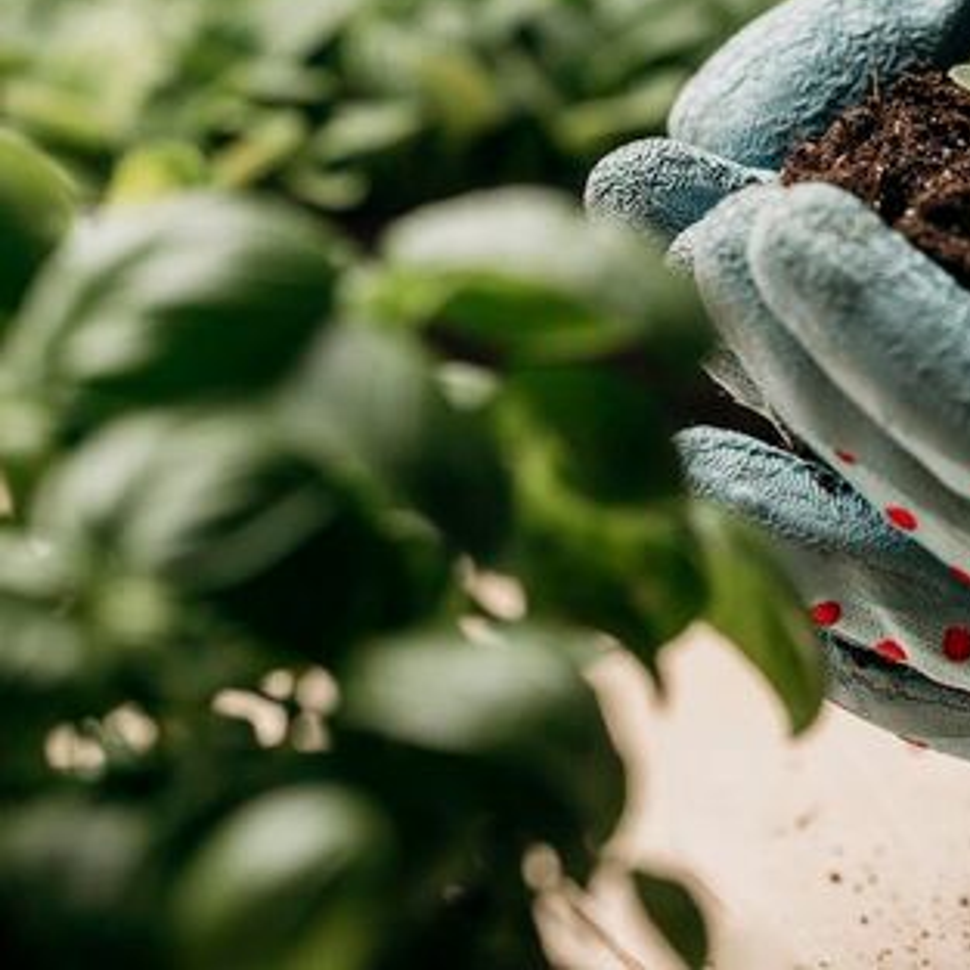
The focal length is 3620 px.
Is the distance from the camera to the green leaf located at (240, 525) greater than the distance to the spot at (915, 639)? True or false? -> False.
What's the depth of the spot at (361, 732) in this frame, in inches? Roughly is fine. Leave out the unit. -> 17
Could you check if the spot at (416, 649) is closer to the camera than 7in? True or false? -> False.
